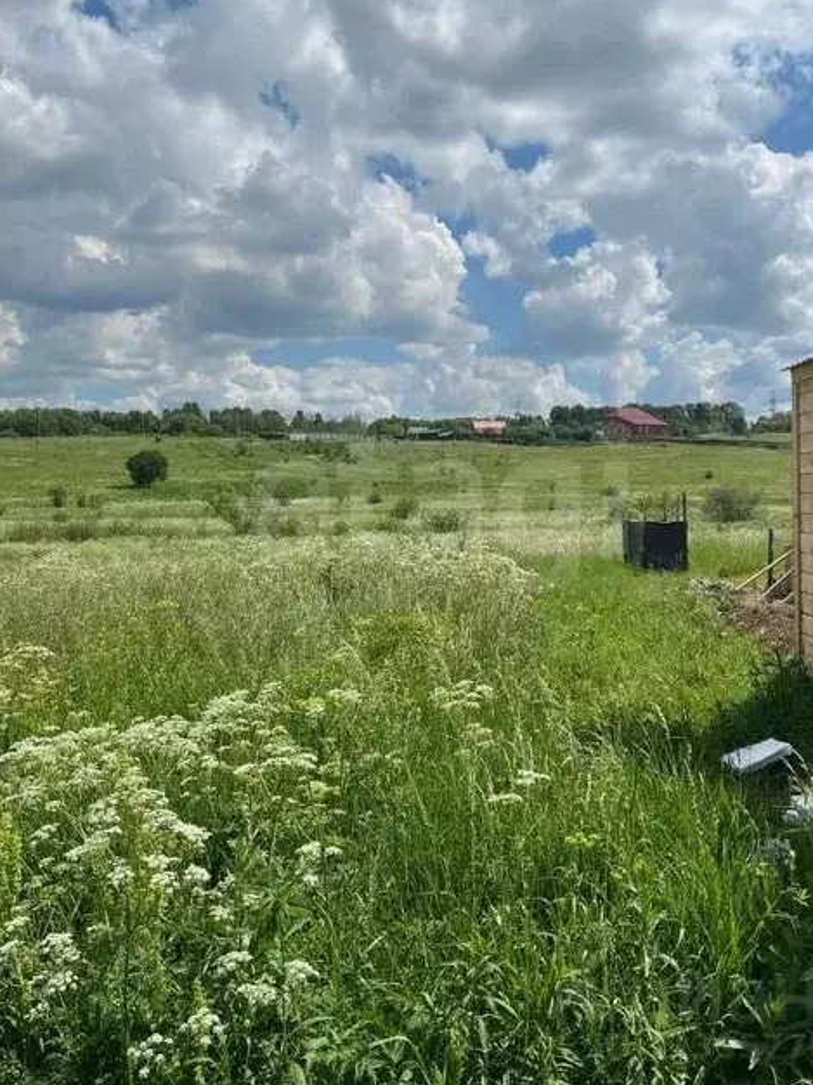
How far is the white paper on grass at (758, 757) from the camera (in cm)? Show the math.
Edge pixels: (724, 767), (791, 744)
Physical size ≈ 38.2 cm
Size in pixels = √((791 - 724)² + (767 - 744)²) = 71 px
Focal length ≈ 940 px
Distance = focal length × physical size / size in pixels = 940 × 38.2 / 71 = 505.7 cm
